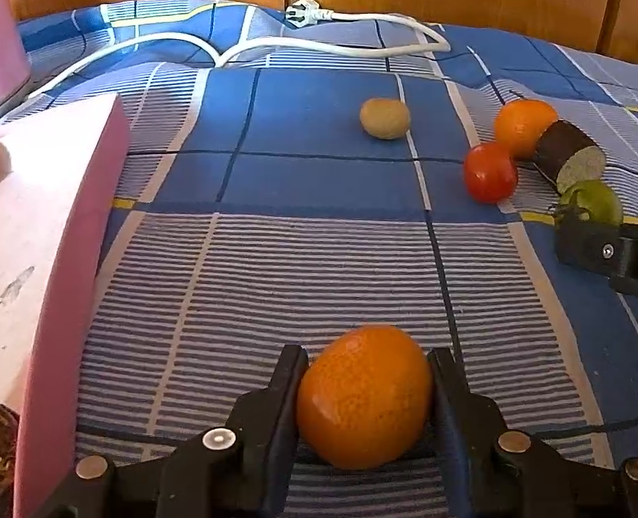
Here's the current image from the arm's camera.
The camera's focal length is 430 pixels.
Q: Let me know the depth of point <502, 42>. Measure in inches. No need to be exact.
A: Around 14in.
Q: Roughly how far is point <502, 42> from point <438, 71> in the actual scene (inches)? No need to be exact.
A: Around 5in.
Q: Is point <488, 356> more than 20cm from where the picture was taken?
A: No.
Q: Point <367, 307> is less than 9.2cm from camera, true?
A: No.
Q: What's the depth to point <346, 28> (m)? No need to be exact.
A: Around 0.34m.
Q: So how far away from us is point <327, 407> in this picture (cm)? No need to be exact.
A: Around 9cm.
